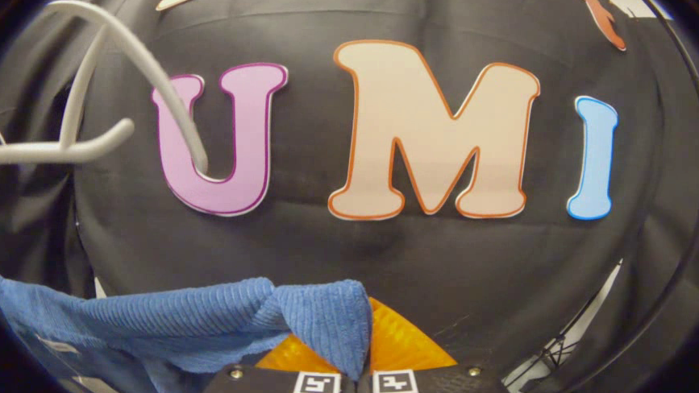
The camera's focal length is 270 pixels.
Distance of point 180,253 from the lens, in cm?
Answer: 44.4 centimeters
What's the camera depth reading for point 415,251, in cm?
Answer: 41.0 centimeters
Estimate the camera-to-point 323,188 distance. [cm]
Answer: 39.1 centimeters
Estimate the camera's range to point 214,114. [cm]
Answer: 37.4 centimeters
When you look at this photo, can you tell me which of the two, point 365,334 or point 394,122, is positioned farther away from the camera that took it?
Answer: point 394,122
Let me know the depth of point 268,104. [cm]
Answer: 35.9 centimeters
